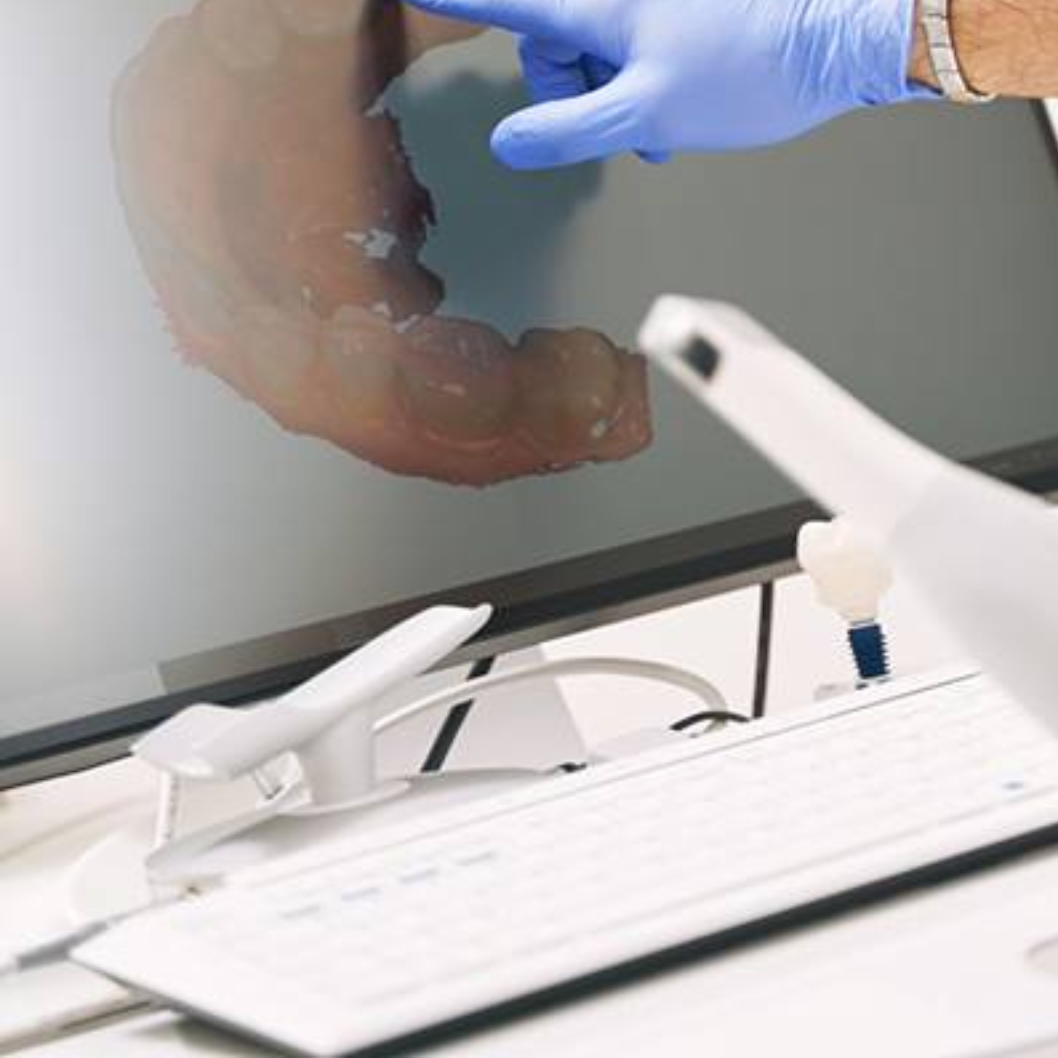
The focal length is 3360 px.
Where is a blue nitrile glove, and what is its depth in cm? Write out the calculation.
Pixel: (688, 46)
Edges: (411, 3), (907, 35)
Apparent size = √((907 - 411)² + (35 - 3)²) = 497 px
Real size ≈ 18.4 cm
Depth = focal length × real size / apparent size = 3360 × 18.4 / 497 = 124.4 cm
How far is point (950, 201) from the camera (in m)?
1.245
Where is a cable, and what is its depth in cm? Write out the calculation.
Pixel: (560, 672)
Edges: (374, 723), (715, 686)
Apparent size = √((715 - 374)² + (723 - 686)²) = 343 px
Real size ≈ 12.5 cm
Depth = focal length × real size / apparent size = 3360 × 12.5 / 343 = 122.4 cm
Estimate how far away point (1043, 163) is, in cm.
126.8
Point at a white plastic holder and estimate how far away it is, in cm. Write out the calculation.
Pixel: (315, 755)
Edges: (150, 856), (491, 611)
Apparent size = √((491 - 150)² + (856 - 611)²) = 420 px
Real size ≈ 13.3 cm
Depth = focal length × real size / apparent size = 3360 × 13.3 / 420 = 106.4 cm
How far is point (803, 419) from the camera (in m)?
0.765
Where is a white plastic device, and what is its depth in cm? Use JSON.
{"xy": [1014, 574], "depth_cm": 77.0}
